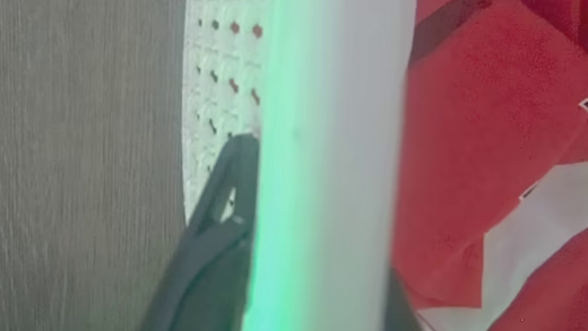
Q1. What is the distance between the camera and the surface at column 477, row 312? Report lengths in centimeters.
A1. 18.2 centimeters or so.

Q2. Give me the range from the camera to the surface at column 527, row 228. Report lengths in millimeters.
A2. About 177 millimeters.

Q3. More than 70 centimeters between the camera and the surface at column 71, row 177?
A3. no

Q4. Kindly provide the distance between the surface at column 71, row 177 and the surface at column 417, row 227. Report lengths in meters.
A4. They're about 0.319 meters apart.

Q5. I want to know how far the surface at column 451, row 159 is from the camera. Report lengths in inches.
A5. I'd say 6.4 inches.

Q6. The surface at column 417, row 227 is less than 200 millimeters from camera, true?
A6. yes

